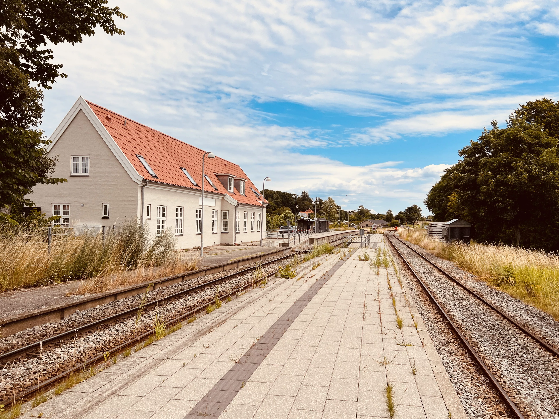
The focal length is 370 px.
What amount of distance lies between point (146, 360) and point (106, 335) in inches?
81.7

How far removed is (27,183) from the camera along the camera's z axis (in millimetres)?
12340

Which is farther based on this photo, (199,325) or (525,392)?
(199,325)

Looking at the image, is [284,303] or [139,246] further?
[139,246]

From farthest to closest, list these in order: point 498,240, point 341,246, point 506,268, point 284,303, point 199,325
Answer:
1. point 341,246
2. point 498,240
3. point 506,268
4. point 284,303
5. point 199,325

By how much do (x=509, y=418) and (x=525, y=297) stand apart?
854cm

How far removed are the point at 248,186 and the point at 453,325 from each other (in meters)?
33.8

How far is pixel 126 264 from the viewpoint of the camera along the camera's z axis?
47.3ft

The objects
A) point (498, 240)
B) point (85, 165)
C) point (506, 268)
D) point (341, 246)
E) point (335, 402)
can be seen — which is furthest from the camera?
point (341, 246)

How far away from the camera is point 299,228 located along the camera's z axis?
69609mm

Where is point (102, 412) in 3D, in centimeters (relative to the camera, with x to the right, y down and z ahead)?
(-193, 221, 401)

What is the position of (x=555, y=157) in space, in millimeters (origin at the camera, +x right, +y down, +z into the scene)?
(16008, -2998, 21380)

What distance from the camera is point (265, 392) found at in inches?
175

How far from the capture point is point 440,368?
5.24m

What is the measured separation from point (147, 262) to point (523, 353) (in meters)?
12.7

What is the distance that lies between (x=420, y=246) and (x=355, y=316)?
31.3 m

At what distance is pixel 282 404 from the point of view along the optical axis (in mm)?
4159

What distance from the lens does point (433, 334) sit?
7.34 metres

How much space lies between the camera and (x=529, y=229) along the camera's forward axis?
26.5 m

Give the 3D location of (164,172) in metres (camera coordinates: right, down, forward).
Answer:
(-7.52, -2.45, 24.22)

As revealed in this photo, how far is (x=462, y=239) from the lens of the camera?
1148 inches

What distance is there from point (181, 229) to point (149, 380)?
65.5ft

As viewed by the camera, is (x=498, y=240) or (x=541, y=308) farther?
(x=498, y=240)
